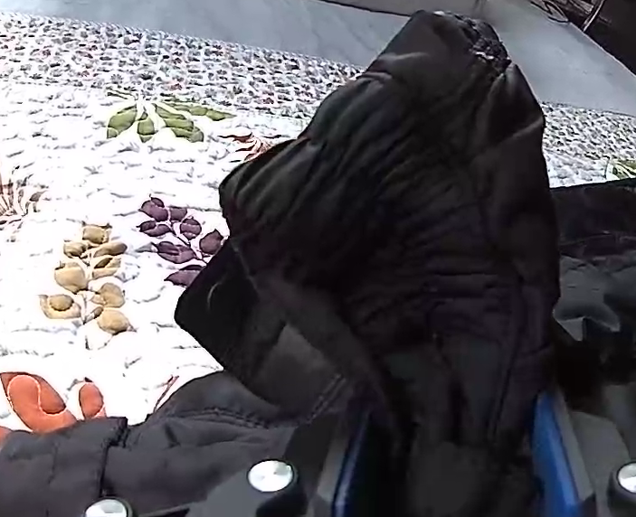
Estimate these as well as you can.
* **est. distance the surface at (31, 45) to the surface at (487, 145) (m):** 0.551
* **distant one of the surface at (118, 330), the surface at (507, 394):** surface at (118, 330)
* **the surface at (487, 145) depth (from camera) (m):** 0.117
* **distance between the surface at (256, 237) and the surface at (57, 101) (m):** 0.404
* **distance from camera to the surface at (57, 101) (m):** 0.438
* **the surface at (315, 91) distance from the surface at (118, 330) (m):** 0.404
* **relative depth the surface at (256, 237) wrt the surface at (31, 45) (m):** -0.374
